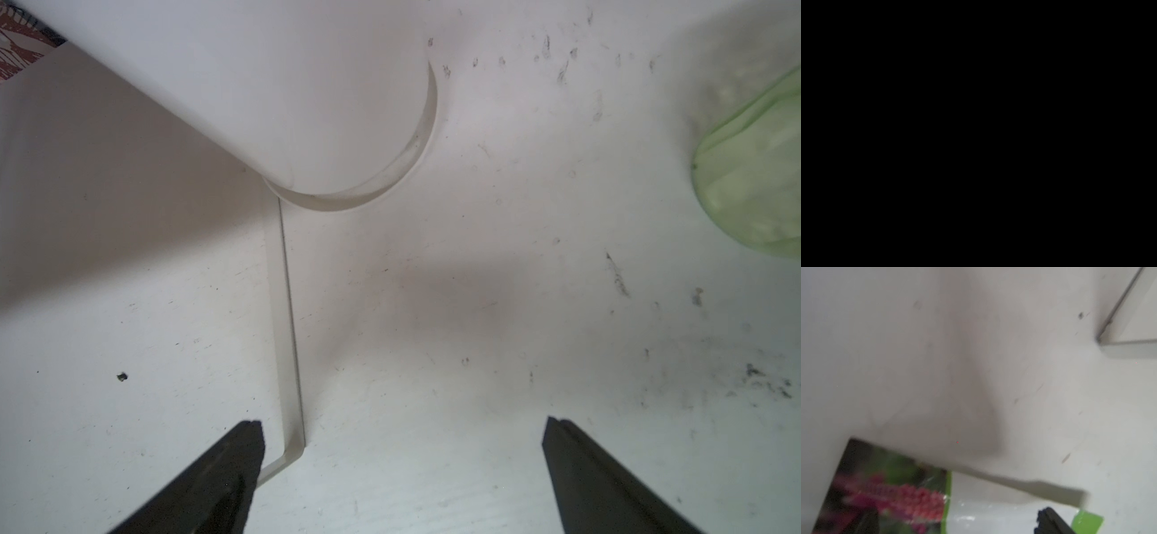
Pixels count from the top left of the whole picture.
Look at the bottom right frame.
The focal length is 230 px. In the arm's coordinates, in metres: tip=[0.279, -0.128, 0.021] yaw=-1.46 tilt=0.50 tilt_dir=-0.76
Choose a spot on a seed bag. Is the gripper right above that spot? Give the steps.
Seed bag: at (917, 506)
Going straight down, the gripper lands at: (949, 503)
Offset right in the image: about -0.015 m
Offset up in the image: about 0.003 m
Image right, in the arm's axes = (cos(yaw), sin(yaw)) = (cos(-1.46), sin(-1.46)) = (0.111, -0.994)
Image up, in the arm's axes = (-sin(yaw), cos(yaw)) = (0.994, 0.111)
Move = offset right * image right + offset up * image up = -0.015 * (0.111, -0.994) + 0.003 * (0.994, 0.111) = (0.001, 0.015) m
Goal = tip + move = (0.279, -0.128) + (0.001, 0.015) = (0.280, -0.113) m
Distance to move = sqrt(0.001^2 + 0.015^2) = 0.015 m
Lined up (within 0.02 m)? 0.015 < 0.02, so yes
